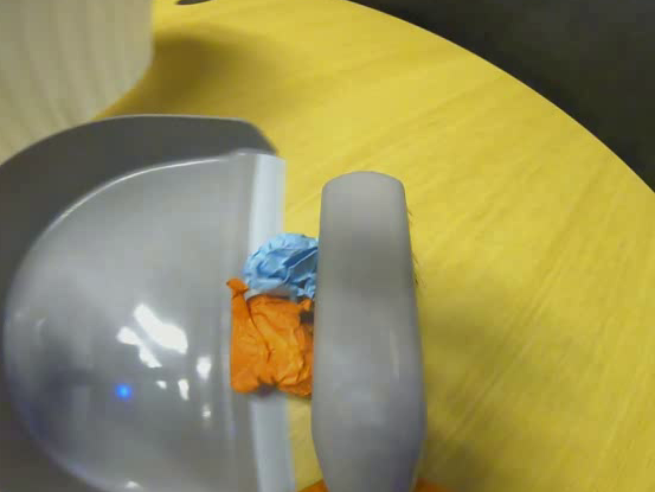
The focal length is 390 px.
**Question:** Camera distance of pixel 276,147?
[A] 42.2 cm [B] 20.1 cm [C] 88.7 cm
**Answer:** [B]

**Question:** Tell me the distance from the camera to pixel 490,141.
[A] 59.3 cm [B] 22.9 cm [C] 36.8 cm
**Answer:** [B]

**Question:** Estimate the camera's range to pixel 474,115.
[A] 24.2 cm [B] 16.1 cm
**Answer:** [A]

**Question:** What's the depth to pixel 391,108?
[A] 14.7 cm [B] 23.0 cm [C] 36.1 cm
**Answer:** [B]

